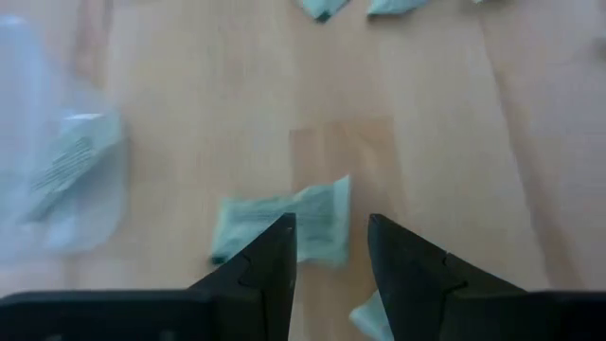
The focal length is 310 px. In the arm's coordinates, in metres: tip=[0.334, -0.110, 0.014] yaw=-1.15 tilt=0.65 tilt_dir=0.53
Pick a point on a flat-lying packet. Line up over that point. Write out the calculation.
Flat-lying packet: pixel (322, 224)
Going straight down, the gripper lands at: (334, 227)
Error right in the image ≈ -0.004 m
Error up in the image ≈ 0.001 m
Image right, in the arm's axes = (cos(yaw), sin(yaw)) = (cos(-1.15), sin(-1.15)) = (0.408, -0.913)
Image up, in the arm's axes = (-sin(yaw), cos(yaw)) = (0.913, 0.408)
Move = error right × image right + error up × image up = -0.004 × (0.408, -0.913) + 0.001 × (0.913, 0.408) = (-0.001, 0.004) m
New position = tip + move = (0.334, -0.110) + (-0.001, 0.004) = (0.333, -0.106) m
Distance to move = √((-0.001)² + 0.004²) = 0.004 m
Lined up before the move (within 0.02 m)? 0.004 < 0.02, so yes
